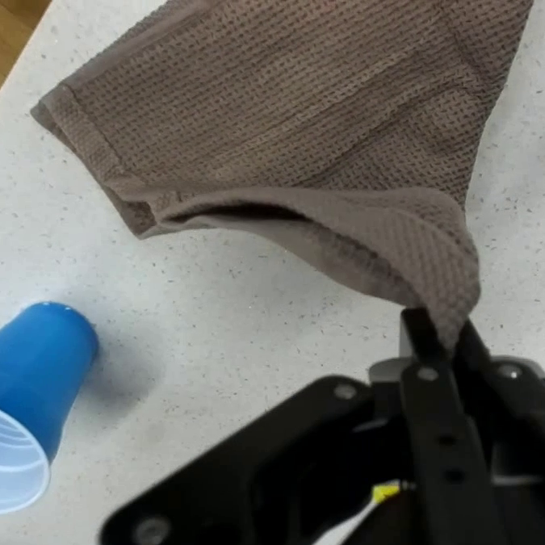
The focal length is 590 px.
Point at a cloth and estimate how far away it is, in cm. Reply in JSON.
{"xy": [290, 106], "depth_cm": 31.8}
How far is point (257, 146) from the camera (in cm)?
32.5
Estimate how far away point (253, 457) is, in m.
0.099
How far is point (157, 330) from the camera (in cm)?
42.5
